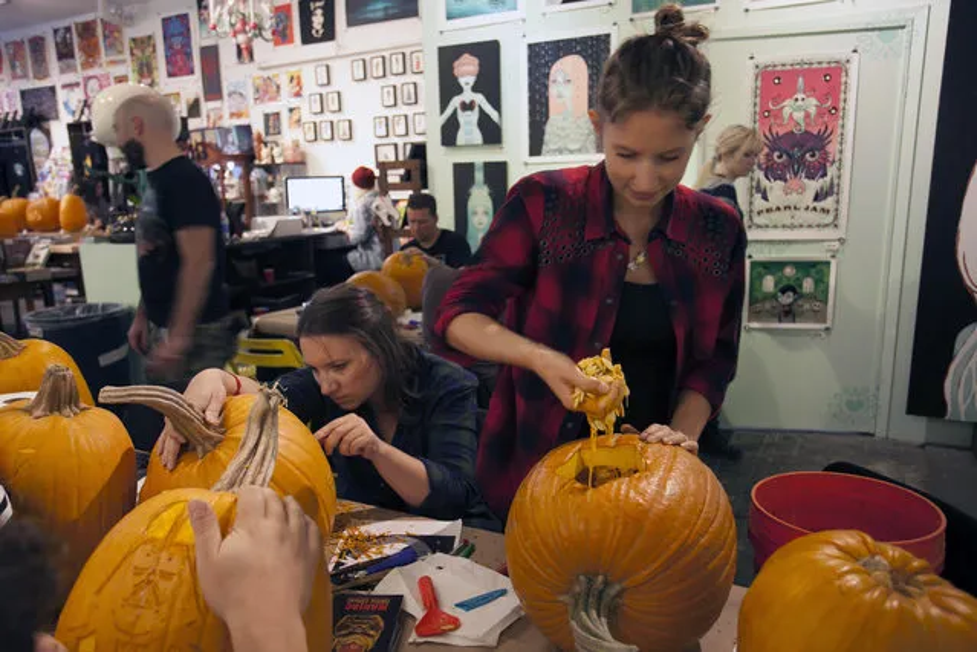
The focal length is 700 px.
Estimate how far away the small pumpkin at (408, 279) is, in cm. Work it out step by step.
Edges: (414, 248), (414, 310)
Physical size ≈ 37.8 cm
Size in pixels = 310 - 248 = 62 px
Depth = focal length · physical size / size in pixels = 700 · 37.8 / 62 = 426.8 cm
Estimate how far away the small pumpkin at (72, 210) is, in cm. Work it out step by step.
Edges: (73, 193), (73, 233)
Physical size ≈ 35.6 cm
Size in pixels = 233 - 193 = 40 px
Depth = focal length · physical size / size in pixels = 700 · 35.6 / 40 = 623.0 cm
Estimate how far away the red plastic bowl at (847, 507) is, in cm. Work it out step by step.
Edges: (748, 520), (946, 522)
Physical size ≈ 28.9 cm
Size in pixels = √((946 - 748)² + (522 - 520)²) = 198 px
Depth = focal length · physical size / size in pixels = 700 · 28.9 / 198 = 102.2 cm
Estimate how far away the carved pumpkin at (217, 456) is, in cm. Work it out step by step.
Edges: (100, 403), (318, 442)
Physical size ≈ 33.0 cm
Size in pixels = √((318 - 100)² + (442 - 403)²) = 221 px
Depth = focal length · physical size / size in pixels = 700 · 33.0 / 221 = 104.5 cm
